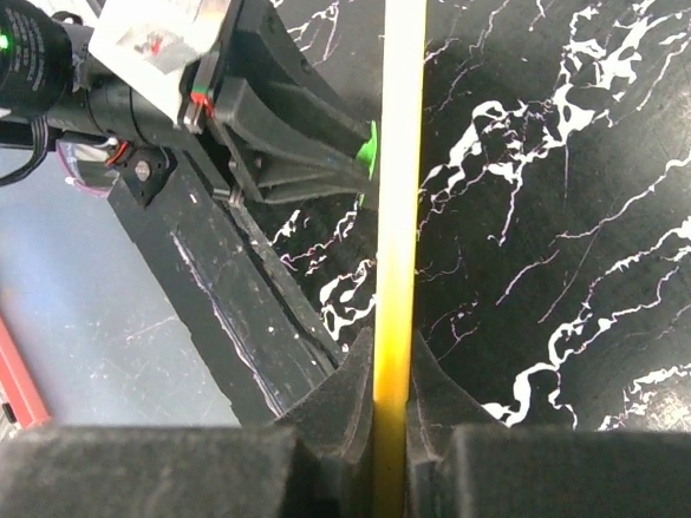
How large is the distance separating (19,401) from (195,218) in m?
0.453

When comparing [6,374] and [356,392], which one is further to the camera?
[6,374]

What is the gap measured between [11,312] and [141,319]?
0.312m

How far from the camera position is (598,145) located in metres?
0.282

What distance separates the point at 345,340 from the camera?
0.408 meters

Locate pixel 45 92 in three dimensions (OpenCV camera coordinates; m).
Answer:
(-0.137, -0.076, 0.251)

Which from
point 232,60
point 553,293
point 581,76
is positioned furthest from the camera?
point 553,293

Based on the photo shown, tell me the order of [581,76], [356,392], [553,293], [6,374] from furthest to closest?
[6,374]
[553,293]
[581,76]
[356,392]

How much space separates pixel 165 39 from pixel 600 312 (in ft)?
0.857

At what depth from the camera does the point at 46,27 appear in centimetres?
24.3

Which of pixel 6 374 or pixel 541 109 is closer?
pixel 541 109

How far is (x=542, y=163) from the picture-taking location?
0.302 metres

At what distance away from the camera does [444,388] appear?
3.74 inches

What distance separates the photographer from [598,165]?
28.3cm

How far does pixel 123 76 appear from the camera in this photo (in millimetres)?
215

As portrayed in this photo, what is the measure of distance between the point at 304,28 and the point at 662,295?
0.315m

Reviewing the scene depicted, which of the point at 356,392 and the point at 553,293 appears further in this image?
the point at 553,293

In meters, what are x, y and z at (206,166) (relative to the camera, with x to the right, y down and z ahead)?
(-0.074, -0.050, 0.287)

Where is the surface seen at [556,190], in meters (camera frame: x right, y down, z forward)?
(0.128, -0.041, 0.298)

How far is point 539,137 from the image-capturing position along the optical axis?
0.991 ft

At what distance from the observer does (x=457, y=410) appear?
0.084m

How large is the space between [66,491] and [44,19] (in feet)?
0.877

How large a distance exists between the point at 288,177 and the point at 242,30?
84 millimetres
